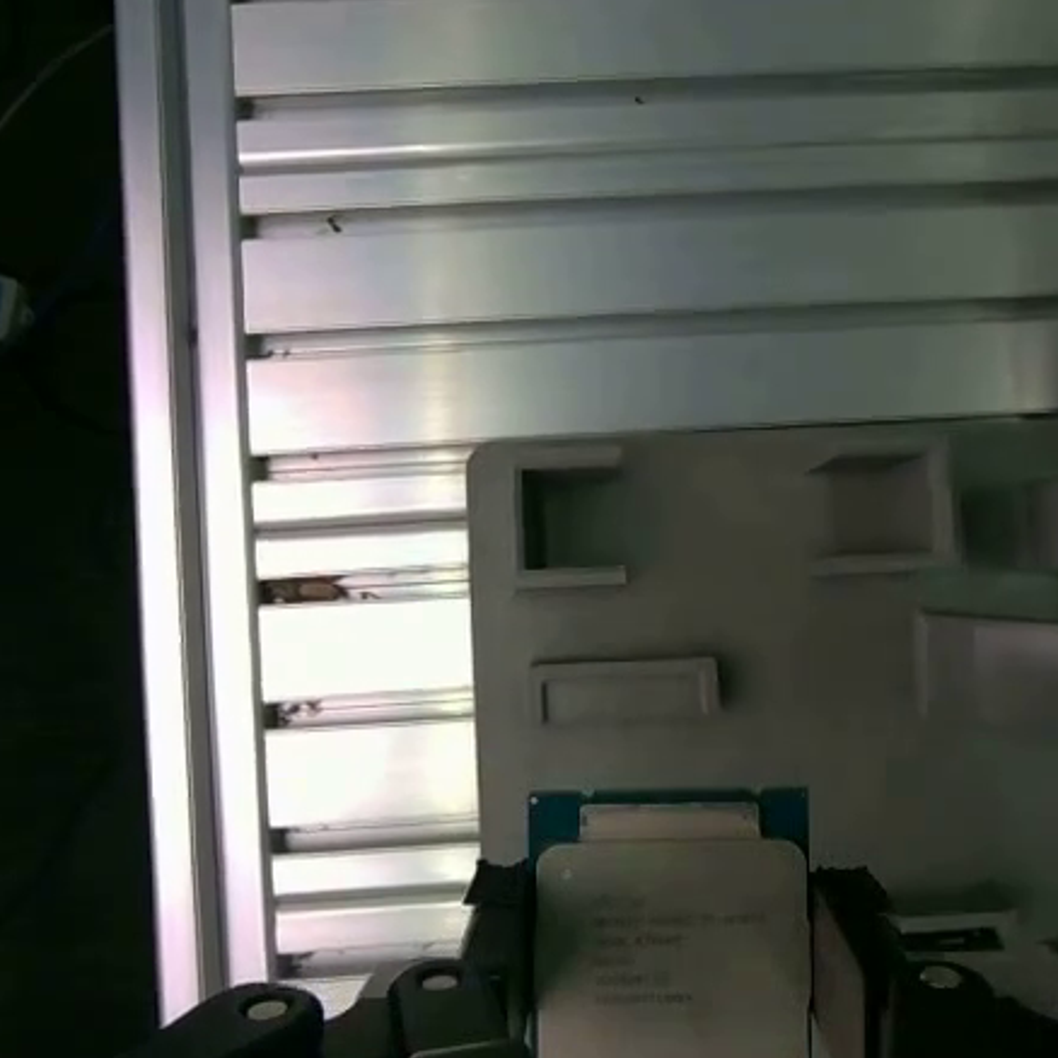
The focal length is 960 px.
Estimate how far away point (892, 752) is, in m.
0.31
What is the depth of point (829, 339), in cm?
31.5
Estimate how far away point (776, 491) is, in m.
0.31
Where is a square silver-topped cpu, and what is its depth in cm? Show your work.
Position in the image: (672, 943)
Endpoints: (537, 965), (807, 965)
Apparent span = 807 - 537 = 270 px
Actual span: about 4.1 cm
Depth = focal length * actual span / apparent span = 960 * 4.1 / 270 = 14.6 cm
